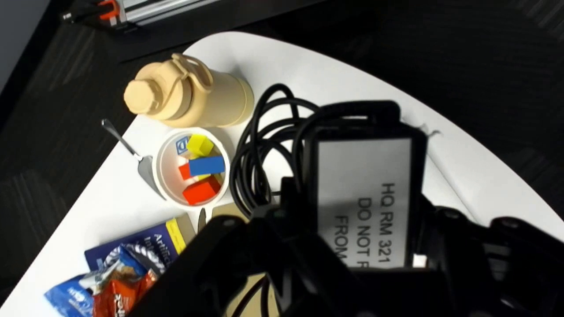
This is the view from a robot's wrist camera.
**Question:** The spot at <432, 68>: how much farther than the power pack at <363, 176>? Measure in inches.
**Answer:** 43.6 inches

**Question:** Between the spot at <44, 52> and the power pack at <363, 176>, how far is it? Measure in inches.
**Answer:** 77.2 inches

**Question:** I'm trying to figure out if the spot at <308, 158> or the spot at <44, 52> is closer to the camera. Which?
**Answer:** The spot at <308, 158>

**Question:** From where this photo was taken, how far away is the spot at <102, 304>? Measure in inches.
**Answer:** 22.6 inches

